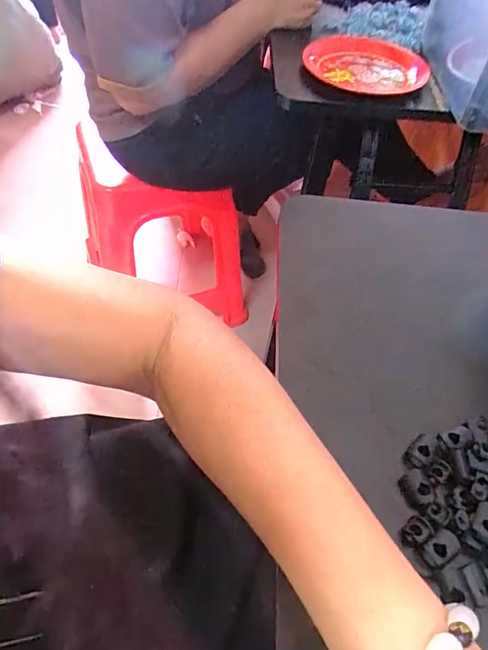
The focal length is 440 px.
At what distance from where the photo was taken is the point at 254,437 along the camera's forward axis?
8.04 inches

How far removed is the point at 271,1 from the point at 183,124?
20.0 centimetres

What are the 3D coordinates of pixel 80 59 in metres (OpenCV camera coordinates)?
(-0.223, -0.364, 0.602)

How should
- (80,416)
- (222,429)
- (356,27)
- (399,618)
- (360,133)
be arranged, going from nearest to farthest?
(399,618) → (222,429) → (80,416) → (360,133) → (356,27)

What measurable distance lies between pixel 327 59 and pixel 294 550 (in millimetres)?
622

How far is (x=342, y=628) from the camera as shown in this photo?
15.9cm

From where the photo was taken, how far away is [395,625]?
0.504ft

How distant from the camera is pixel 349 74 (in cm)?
57.1

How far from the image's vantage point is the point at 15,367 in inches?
8.88

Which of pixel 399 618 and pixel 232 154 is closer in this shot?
pixel 399 618

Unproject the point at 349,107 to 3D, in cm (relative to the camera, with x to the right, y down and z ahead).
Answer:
(13.4, -27.5, 55.6)

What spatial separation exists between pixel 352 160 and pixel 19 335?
0.587 m

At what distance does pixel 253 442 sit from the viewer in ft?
0.666

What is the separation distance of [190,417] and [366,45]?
63.1 cm

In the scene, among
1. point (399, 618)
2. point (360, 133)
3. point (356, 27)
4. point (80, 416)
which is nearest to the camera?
point (399, 618)

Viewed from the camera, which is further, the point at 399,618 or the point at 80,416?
the point at 80,416

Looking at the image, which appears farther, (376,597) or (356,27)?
(356,27)

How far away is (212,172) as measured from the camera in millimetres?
762

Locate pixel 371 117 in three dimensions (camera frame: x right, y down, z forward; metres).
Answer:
(0.164, -0.267, 0.567)

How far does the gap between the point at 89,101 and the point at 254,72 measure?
257 millimetres

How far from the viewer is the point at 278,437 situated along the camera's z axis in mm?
206

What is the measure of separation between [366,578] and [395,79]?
59.6 cm

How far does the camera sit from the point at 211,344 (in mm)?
236
